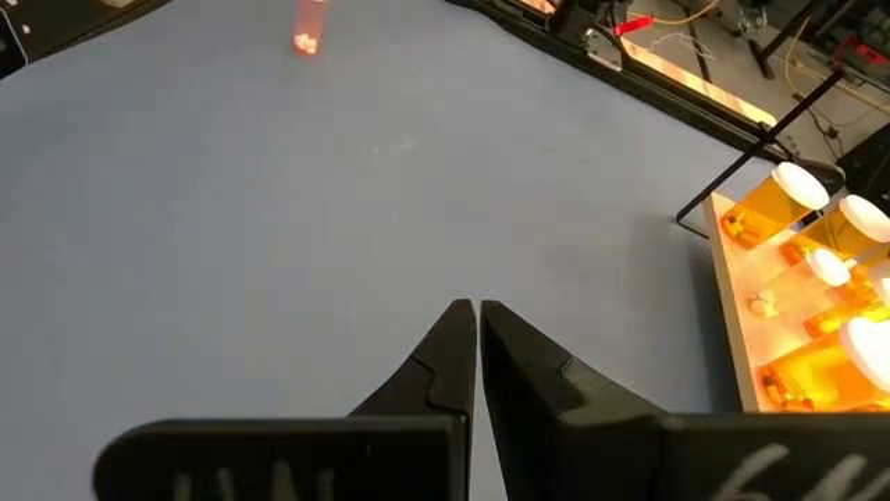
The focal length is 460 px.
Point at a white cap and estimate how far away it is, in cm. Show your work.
Pixel: (796, 180)
Endpoints: (780, 164), (822, 207)
Size in the image = √((822 − 780)² + (207 − 164)²) = 60 px
Physical size ≈ 4.4 cm
Distance from the camera = focal length × physical size ÷ size in the image = 460 × 4.4 ÷ 60 = 33.7 cm
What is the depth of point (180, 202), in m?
0.280
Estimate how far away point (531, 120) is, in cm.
47.8
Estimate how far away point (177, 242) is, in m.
0.264
